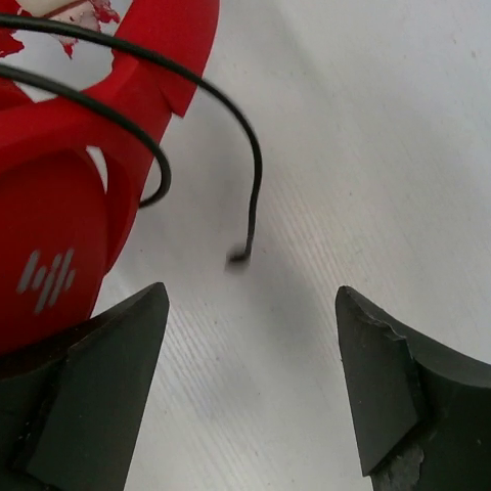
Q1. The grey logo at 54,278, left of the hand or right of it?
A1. To center on the grey logo at 54,278, the arm must translate left.

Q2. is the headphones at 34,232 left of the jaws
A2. Yes

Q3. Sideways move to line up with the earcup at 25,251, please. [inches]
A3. In the left-right direction, the earcup at 25,251 is displaced from the claw by 1.7 in left.

